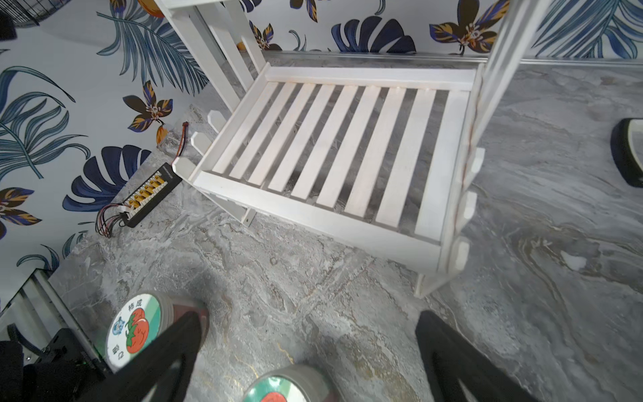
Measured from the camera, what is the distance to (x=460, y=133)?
21.6 centimetres

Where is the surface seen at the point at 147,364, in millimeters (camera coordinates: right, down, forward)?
(-48, 46, 66)

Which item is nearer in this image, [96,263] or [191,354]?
[191,354]

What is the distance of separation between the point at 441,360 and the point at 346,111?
10.00 inches

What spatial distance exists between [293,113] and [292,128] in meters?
0.02

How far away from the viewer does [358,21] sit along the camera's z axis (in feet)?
1.66

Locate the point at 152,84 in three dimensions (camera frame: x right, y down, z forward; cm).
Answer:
(-41.9, -27.5, 59.3)

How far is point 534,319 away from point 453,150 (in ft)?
0.68

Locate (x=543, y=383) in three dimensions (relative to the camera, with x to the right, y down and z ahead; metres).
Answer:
(0.234, 0.174, 0.226)

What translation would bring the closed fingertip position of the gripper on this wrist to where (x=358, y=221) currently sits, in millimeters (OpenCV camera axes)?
(42, -30, 106)

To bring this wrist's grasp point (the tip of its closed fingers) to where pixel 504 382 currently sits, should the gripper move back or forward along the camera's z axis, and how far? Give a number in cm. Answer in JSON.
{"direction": "back", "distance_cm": 3.6}

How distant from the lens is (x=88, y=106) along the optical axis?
50.3 cm

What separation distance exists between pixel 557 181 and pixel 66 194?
916mm

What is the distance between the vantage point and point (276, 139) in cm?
29.3

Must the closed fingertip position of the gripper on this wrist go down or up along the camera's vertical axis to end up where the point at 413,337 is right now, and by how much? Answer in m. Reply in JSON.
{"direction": "down", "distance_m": 0.107}

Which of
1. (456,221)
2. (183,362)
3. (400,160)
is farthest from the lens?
(400,160)

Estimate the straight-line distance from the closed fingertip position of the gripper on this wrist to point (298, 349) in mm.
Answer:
243

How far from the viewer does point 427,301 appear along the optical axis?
11.13 inches

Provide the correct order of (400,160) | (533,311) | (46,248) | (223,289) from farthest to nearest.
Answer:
(46,248)
(223,289)
(533,311)
(400,160)

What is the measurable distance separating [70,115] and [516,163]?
844mm

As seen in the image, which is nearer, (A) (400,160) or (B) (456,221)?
(B) (456,221)

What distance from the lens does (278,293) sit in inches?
13.22

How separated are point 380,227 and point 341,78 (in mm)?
197

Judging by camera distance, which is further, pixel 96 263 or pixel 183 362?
pixel 96 263

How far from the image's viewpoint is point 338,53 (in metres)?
0.58

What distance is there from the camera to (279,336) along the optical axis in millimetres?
308

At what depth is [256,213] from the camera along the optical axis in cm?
41.1
